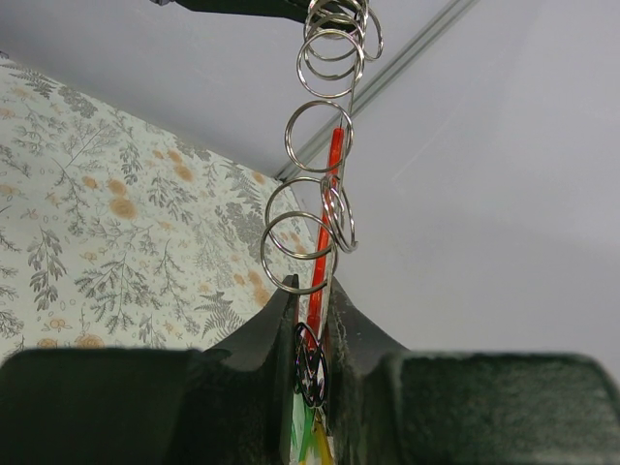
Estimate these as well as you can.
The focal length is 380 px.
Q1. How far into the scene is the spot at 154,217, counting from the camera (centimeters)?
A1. 57.9

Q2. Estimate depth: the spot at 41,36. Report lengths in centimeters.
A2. 61.0

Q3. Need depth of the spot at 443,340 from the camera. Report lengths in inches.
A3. 27.6

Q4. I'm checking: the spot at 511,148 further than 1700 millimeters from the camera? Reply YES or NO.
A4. NO.

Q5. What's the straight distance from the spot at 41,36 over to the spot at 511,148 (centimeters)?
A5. 83.1

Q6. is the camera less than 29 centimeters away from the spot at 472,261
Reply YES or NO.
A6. NO.

